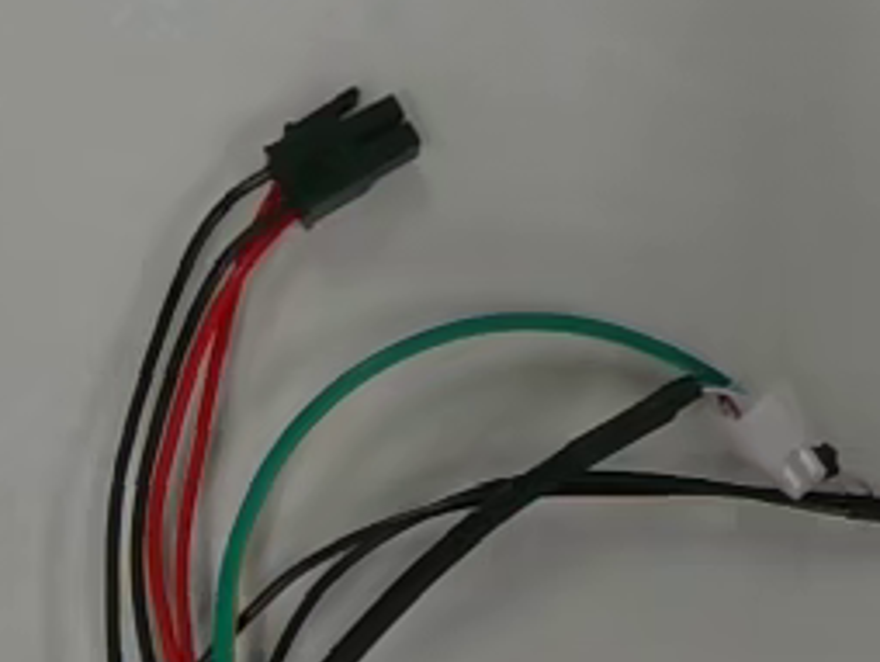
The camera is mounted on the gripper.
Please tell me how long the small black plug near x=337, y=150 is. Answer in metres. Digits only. 0.025
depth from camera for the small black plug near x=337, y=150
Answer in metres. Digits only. 0.231
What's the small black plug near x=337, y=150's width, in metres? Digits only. 0.015
